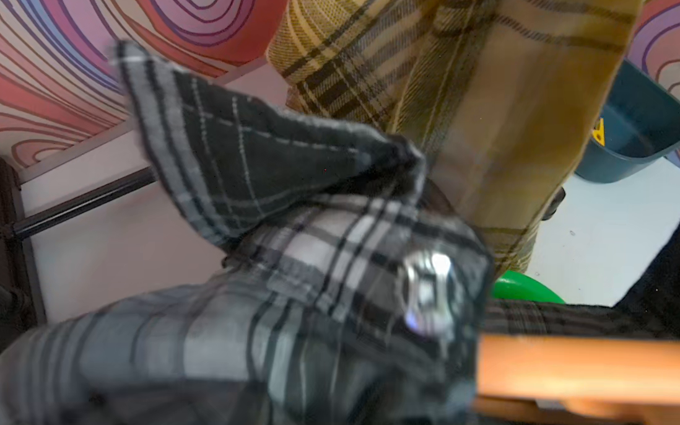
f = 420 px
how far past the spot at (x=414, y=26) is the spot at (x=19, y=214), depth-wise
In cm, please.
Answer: 28.1
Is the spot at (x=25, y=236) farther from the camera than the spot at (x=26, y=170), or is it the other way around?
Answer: spot at (x=26, y=170)
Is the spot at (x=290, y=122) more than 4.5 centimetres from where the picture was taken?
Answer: yes
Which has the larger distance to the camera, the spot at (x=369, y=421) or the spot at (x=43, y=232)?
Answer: spot at (x=43, y=232)
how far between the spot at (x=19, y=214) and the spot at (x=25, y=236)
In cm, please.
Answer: 3.9
